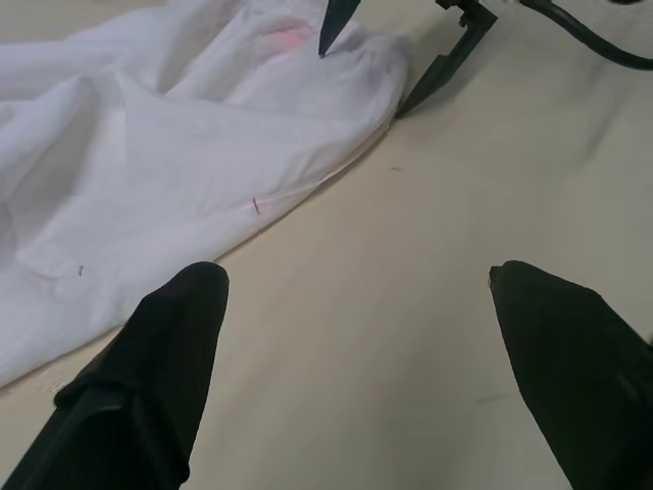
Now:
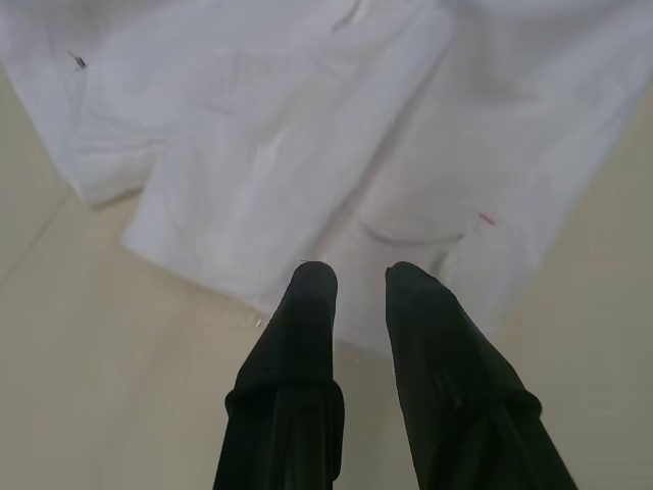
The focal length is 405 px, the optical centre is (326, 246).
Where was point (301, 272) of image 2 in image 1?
on the gripper
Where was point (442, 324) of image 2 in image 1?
on the gripper
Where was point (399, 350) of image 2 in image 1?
on the gripper
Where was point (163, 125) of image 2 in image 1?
out of view
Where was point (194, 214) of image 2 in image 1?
out of view
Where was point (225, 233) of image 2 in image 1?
out of view
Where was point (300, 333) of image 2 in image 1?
on the gripper
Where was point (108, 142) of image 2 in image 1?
out of view
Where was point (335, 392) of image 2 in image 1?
on the gripper
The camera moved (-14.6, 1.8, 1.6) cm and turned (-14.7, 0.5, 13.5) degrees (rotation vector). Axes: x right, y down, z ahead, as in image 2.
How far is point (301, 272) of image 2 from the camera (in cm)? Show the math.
Same point in image 1: it moves with the camera, so can't triangulate
Estimated depth ≈ 9.1 cm
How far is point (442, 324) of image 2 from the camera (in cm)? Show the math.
Same point in image 1: it moves with the camera, so can't triangulate
Estimated depth ≈ 6.9 cm
